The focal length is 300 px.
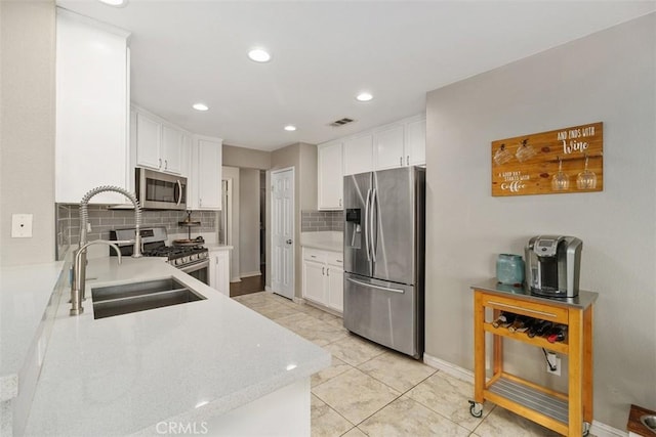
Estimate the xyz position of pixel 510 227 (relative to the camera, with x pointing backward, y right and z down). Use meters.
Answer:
(-2.09, 1.28, 0.06)

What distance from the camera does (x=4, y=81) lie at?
139 cm

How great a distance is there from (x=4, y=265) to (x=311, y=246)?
3012mm

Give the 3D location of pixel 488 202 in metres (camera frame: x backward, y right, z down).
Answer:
(-2.21, 1.18, -0.12)

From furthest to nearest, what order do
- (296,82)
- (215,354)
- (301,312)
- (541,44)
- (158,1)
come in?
(301,312)
(296,82)
(541,44)
(158,1)
(215,354)

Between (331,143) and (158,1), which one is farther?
(331,143)

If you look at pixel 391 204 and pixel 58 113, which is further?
pixel 391 204

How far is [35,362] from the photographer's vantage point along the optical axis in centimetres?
66

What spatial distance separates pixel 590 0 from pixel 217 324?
232 centimetres

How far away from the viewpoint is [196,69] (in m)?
2.17

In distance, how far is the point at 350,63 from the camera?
210cm

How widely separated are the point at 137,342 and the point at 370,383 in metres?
1.87

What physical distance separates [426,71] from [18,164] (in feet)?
8.17

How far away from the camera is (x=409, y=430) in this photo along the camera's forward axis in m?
1.81

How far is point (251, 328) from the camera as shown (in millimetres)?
1095

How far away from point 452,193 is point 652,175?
3.60 feet

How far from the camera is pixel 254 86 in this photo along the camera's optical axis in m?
2.47

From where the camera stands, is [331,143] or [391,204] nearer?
[391,204]

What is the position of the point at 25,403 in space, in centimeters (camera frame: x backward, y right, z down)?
(-57, -58, 36)

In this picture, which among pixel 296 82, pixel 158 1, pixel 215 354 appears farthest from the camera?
pixel 296 82

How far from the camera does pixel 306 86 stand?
8.13ft

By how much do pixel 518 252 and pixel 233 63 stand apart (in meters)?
2.37

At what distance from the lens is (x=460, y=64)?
2.12 metres
